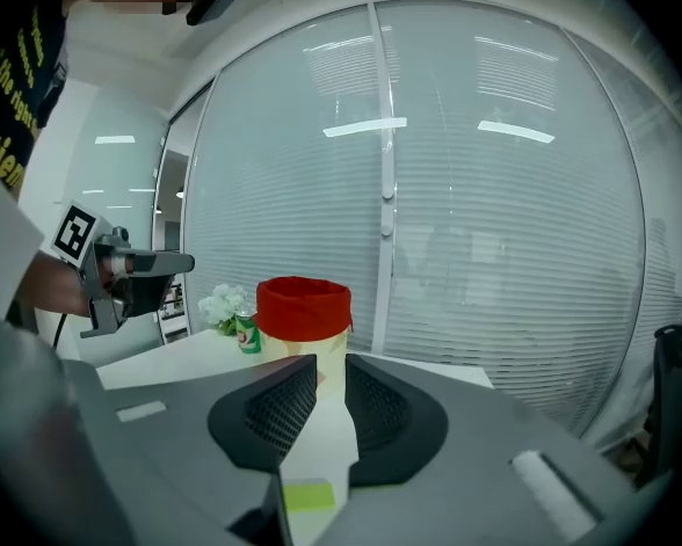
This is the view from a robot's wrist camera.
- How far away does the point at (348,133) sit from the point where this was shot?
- Around 442 millimetres.
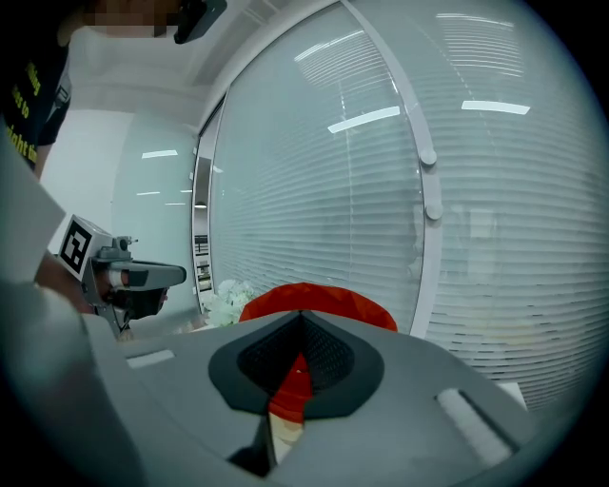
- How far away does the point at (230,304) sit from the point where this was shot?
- Around 318 millimetres.
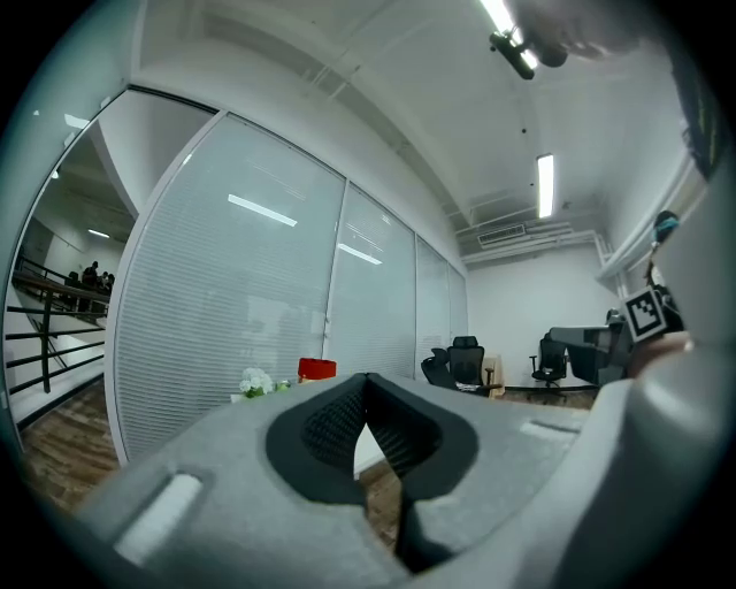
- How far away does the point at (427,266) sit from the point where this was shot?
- Around 2188 millimetres.
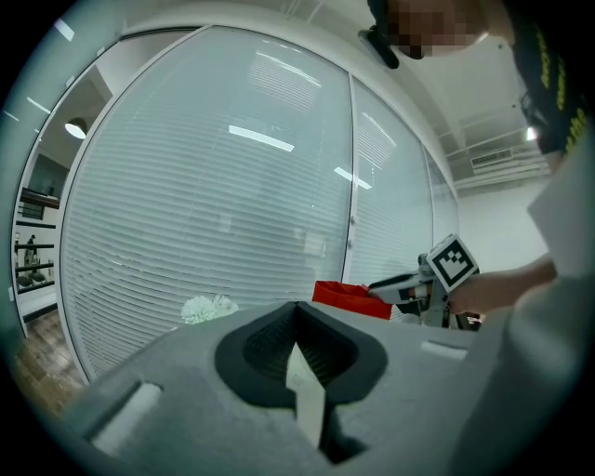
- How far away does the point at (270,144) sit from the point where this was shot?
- Around 418 millimetres.
